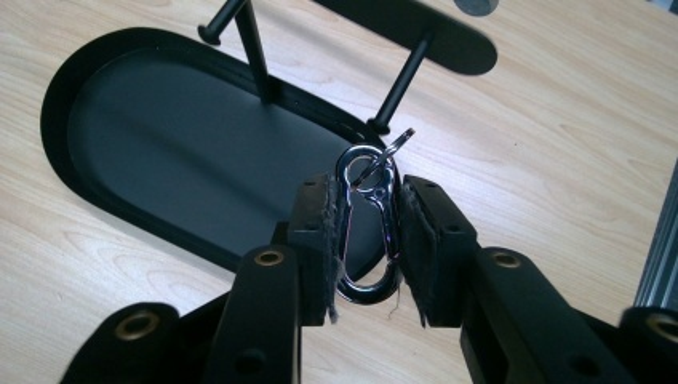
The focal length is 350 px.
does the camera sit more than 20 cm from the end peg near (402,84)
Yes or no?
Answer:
no
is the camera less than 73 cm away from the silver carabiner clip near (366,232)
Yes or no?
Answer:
yes
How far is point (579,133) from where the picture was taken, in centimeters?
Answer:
I'd estimate 33.7 cm.
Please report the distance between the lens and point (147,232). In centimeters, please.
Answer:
Point (147,232) sits about 28.9 cm away.
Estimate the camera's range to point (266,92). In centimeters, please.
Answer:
Somewhere near 29.7 cm.
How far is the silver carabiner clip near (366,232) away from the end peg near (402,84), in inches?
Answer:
Around 7.8 in, point to point.
